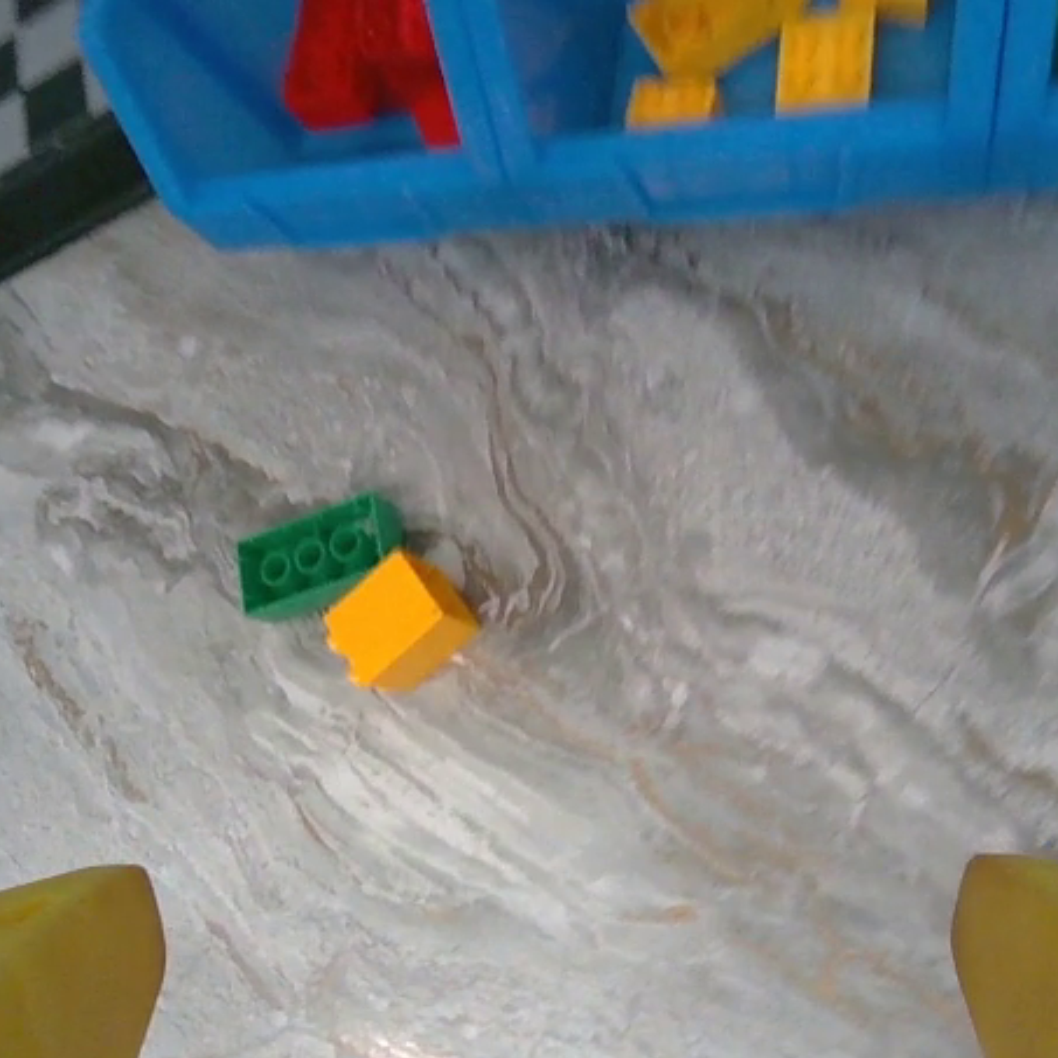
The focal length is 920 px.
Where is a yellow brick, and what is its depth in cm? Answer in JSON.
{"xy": [402, 620], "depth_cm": 31.7}
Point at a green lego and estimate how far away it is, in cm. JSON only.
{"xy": [304, 561], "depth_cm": 35.4}
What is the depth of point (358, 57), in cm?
36.7
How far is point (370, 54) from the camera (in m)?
0.358
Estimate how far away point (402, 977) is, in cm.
32.2
